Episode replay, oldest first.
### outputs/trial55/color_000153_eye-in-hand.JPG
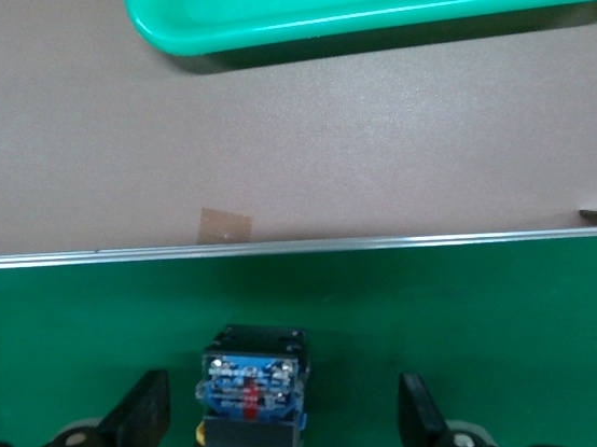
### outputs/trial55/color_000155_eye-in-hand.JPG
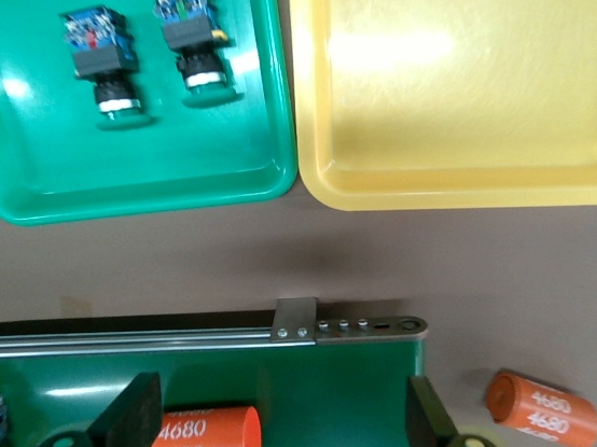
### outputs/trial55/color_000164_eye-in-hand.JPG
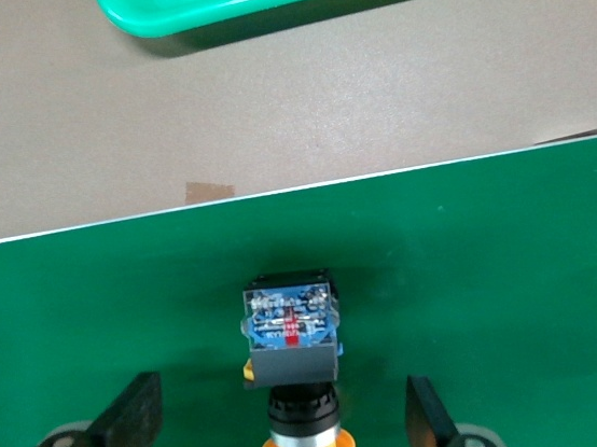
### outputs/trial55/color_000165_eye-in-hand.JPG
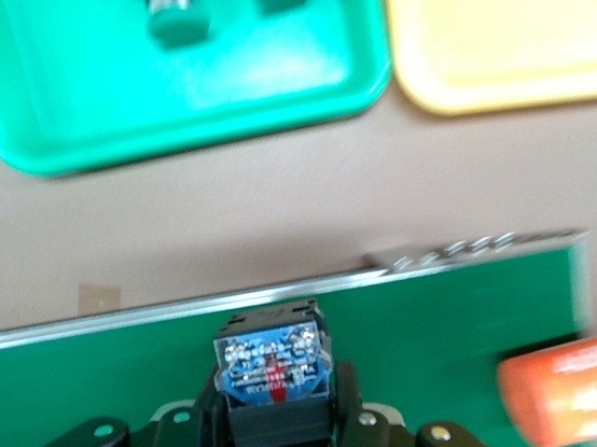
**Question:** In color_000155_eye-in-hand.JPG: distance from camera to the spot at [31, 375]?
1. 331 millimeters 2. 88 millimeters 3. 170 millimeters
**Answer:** 1

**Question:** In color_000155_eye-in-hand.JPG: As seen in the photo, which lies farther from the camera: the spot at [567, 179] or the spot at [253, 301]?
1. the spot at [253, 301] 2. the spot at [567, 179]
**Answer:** 1

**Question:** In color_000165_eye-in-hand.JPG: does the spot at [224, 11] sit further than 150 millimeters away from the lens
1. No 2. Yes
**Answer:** 2

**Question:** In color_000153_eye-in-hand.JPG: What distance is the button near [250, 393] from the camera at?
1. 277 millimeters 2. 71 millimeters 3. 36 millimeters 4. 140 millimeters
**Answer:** 4

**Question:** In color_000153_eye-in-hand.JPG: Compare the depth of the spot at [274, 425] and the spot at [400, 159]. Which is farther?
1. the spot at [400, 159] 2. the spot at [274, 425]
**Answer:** 1

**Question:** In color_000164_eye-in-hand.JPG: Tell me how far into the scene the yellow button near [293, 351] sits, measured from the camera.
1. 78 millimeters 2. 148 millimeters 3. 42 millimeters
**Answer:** 2

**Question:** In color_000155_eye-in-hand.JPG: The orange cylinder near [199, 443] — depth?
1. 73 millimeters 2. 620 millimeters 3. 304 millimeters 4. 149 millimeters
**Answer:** 3

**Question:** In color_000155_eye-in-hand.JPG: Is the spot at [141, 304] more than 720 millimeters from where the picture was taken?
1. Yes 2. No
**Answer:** 2

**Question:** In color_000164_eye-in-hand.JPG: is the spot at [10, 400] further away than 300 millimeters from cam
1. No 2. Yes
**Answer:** 1

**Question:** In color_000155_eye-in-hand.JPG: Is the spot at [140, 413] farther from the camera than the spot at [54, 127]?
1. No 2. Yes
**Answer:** 1

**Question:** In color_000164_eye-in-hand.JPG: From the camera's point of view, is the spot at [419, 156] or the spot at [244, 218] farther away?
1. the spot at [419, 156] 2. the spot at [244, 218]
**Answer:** 1

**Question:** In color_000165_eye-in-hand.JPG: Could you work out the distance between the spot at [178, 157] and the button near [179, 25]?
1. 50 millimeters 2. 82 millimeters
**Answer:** 2

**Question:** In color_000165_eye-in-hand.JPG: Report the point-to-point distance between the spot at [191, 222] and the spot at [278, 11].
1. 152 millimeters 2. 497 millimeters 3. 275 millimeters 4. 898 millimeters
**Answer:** 1

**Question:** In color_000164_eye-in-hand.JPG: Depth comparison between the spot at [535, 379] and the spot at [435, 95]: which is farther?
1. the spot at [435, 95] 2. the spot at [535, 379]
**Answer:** 1

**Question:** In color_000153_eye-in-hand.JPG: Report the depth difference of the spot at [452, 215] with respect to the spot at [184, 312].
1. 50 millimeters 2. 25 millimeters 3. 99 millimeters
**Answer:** 1

